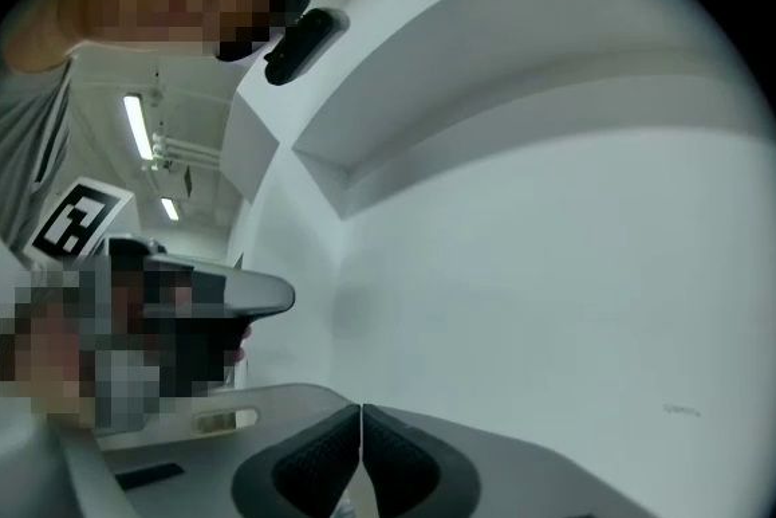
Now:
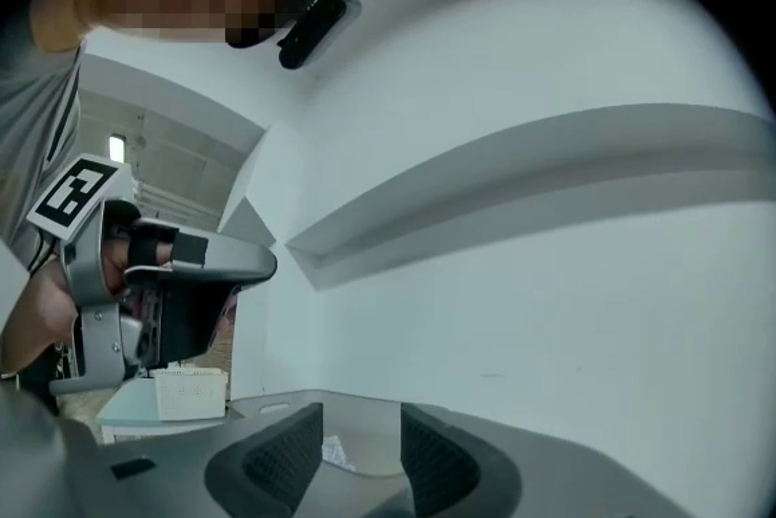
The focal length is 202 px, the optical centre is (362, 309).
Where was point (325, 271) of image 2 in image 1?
[352, 191]
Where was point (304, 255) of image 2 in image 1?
[323, 165]
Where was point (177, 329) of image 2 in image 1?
moved
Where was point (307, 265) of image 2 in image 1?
[329, 180]
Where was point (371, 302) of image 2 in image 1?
[438, 226]
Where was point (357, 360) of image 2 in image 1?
[401, 337]
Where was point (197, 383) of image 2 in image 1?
hidden
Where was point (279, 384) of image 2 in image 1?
[273, 361]
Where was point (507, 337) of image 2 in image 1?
out of view
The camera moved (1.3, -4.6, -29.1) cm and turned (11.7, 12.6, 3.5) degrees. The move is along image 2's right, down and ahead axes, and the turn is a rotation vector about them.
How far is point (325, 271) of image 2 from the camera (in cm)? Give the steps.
Same point in image 1: (352, 191)
Lens distortion: too large to triangulate
Depth by eye ≈ 76.9 cm
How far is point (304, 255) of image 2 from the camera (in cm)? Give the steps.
Same point in image 1: (323, 165)
Lens distortion: too large to triangulate
Depth by eye ≈ 76.3 cm
